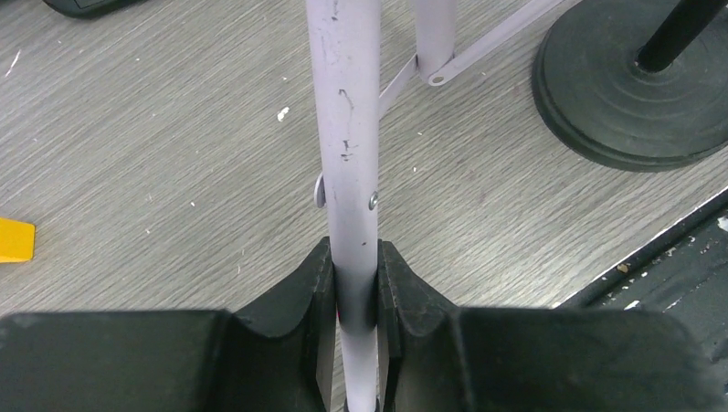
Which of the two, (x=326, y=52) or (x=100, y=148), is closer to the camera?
(x=326, y=52)

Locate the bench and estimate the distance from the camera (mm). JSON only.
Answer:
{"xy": [157, 120], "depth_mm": 278}

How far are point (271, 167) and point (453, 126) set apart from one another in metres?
0.117

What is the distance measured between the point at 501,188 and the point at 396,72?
0.332 feet

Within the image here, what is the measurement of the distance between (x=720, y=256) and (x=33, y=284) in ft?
1.333

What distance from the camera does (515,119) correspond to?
237mm

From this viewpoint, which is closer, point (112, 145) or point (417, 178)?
point (417, 178)

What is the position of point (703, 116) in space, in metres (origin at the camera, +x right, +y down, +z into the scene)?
(0.181, -0.048, 0.208)

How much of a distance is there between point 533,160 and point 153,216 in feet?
0.791

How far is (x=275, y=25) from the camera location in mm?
283

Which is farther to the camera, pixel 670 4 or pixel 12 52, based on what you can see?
pixel 12 52

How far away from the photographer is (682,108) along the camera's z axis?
0.210 metres

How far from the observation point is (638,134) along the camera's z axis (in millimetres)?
212

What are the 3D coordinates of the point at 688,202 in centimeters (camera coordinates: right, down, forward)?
(17.3, -0.2, 21.0)

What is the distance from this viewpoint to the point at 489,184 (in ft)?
0.752

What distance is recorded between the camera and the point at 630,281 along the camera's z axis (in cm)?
20.5

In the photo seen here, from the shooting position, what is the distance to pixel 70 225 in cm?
26.6

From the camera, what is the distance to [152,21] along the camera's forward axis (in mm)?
303
